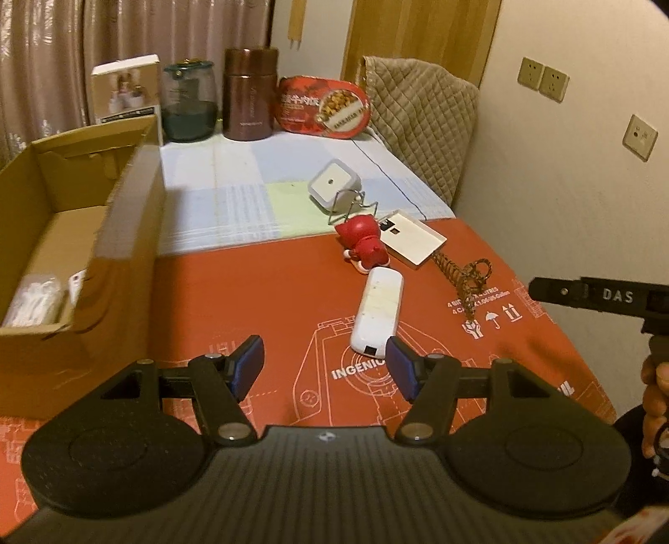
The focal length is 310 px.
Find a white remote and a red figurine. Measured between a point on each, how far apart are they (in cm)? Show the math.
White remote: pixel (375, 325), depth ≈ 28.0 cm
Red figurine: pixel (361, 233), depth ≈ 35.3 cm
Offset across the image ≈ 9.2 cm
Depth offset = 35.3 - 28.0 = 7.3 cm
Straight-line distance = sqrt(offset across the image^2 + depth offset^2) = sqrt(9.2^2 + 7.3^2) = 11.7 cm
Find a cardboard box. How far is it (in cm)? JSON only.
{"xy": [126, 87], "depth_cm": 40.8}
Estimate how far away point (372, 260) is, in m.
0.346
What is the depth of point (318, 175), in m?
0.438
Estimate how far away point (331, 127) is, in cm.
62.7
